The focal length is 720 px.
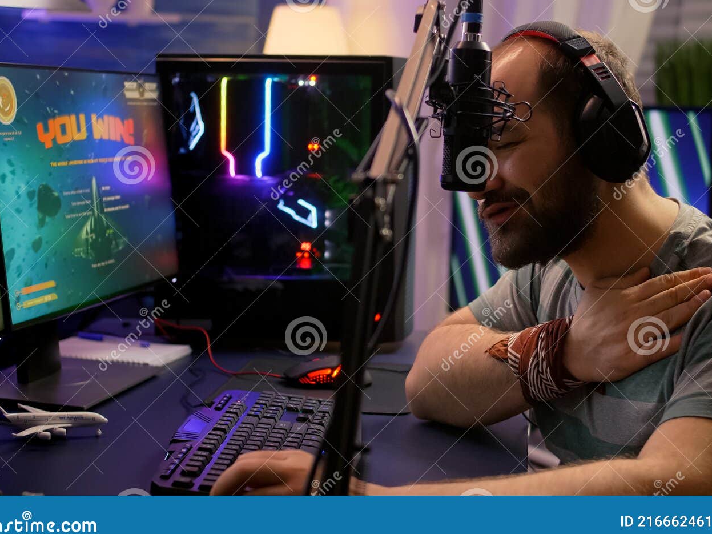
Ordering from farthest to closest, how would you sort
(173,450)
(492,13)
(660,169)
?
1. (492,13)
2. (660,169)
3. (173,450)

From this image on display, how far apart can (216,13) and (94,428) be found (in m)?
1.48

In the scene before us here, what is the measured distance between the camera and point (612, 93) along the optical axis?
933mm

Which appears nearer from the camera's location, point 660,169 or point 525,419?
point 525,419

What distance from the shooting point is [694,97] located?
2.22 metres

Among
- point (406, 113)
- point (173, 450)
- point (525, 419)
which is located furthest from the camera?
point (525, 419)

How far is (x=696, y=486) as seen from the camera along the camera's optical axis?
0.79 m

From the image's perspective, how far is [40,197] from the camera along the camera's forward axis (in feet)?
4.01

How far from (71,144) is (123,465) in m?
0.59

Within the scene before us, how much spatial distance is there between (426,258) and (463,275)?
12 cm

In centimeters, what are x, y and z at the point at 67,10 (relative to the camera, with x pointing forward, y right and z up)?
(155, -61, 54)

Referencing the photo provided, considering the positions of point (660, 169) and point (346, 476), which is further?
point (660, 169)

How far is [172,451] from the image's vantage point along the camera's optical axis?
3.20ft

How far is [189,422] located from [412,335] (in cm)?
77

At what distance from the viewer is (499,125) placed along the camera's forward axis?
39.2 inches

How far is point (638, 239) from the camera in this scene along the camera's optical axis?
1.04m

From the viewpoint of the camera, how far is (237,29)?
2233 millimetres

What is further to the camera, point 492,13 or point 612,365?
point 492,13

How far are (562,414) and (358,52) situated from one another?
54.2 inches

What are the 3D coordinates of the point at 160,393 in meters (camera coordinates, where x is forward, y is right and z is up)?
(1.27, -0.34, -0.22)

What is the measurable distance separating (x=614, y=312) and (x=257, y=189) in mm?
844

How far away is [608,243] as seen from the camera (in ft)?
3.49

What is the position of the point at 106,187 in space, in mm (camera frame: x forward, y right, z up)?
(1378, -466, 150)
